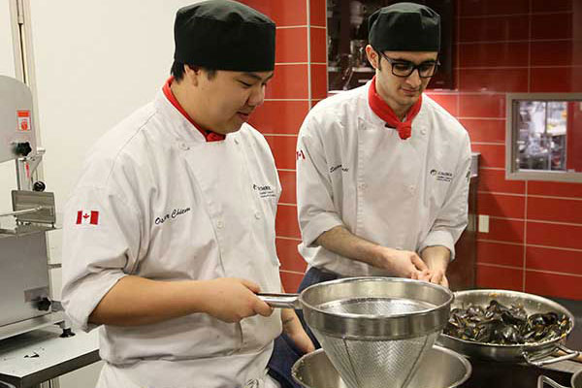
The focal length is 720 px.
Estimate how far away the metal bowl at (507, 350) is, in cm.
169.7
